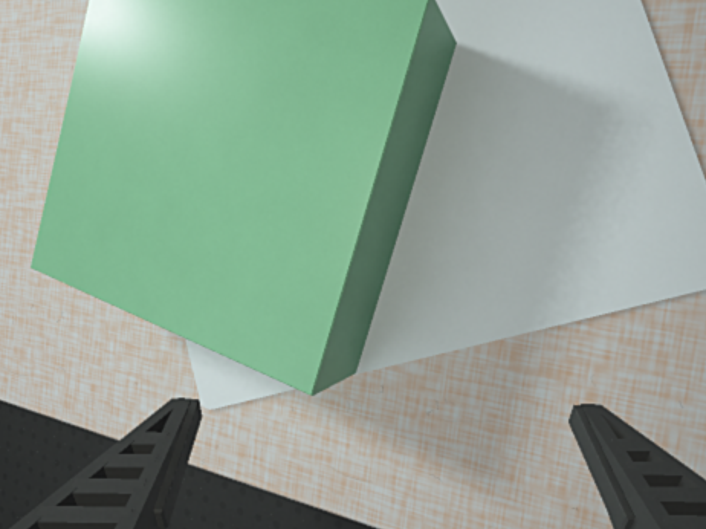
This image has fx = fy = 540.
How far are the spot at column 129, row 243 and the box at pixel column 245, row 159 from each other? Give it in m. Number only.
0.091
Next, the distance between the spot at column 3, row 471 and the spot at column 22, row 482. Give it in m. Number only.
0.075
Compute the norm of the vector from the spot at column 379, row 164 to the spot at column 408, row 389. Give it in m. Number only.
0.138
how much further is the spot at column 22, row 482 than the box at pixel column 245, row 159 from the cam
Give it in m. Number only.
1.184
what is distance of the spot at column 408, row 389 to the camera
Give it in m. Number only.
0.323
Which sits further from the lens, the spot at column 379, row 164 or the spot at column 129, row 243?
spot at column 129, row 243
